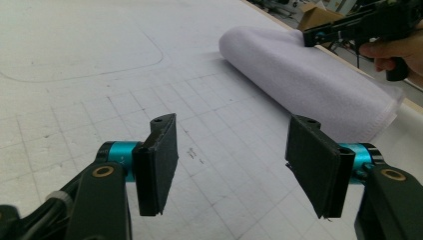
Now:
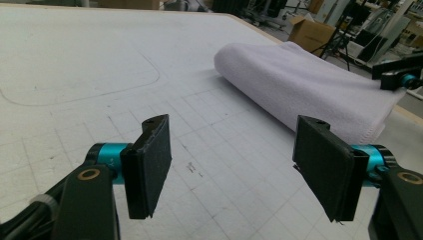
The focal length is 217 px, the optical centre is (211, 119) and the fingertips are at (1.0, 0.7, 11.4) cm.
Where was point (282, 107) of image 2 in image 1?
[287, 93]
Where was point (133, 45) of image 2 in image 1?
[136, 24]
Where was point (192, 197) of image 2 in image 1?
[191, 184]
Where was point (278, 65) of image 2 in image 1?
[285, 51]
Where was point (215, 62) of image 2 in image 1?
[220, 45]
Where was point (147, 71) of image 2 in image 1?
[150, 51]
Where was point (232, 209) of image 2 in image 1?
[233, 198]
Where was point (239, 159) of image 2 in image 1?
[243, 147]
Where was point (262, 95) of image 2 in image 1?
[269, 81]
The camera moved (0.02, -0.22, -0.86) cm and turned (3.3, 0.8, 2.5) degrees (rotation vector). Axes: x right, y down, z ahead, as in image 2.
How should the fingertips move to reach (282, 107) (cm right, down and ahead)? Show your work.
Same point in image 1: (287, 93)
Lens distortion: small
Corrected for the turn = (287, 93) rotated by (-3.3, -0.8, -2.5) degrees = (282, 103)
Shift in y = 103 - 107 = -4 px, too small to triangulate
Depth ≈ 22.8 cm
Right of the camera ≈ 7.4 cm
Down from the camera ≈ -1.4 cm
Offset = (right, down, depth) - fingertips = (7.4, -1.4, 22.8) - (1.0, 0.7, 11.4) = (6.4, -2.1, 11.4) cm
Between the fingers? no
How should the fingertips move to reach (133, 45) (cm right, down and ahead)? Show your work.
Same point in image 1: (136, 24)
Lens distortion: small
Corrected for the turn = (136, 24) rotated by (-3.3, -0.8, -2.5) degrees = (131, 41)
Shift in y = 41 - 45 = -4 px, too small to triangulate
Depth ≈ 29.9 cm
Right of the camera ≈ -10.9 cm
Down from the camera ≈ -10.3 cm
Offset = (right, down, depth) - fingertips = (-10.9, -10.3, 29.9) - (1.0, 0.7, 11.4) = (-11.9, -11.0, 18.5) cm
Between the fingers? no
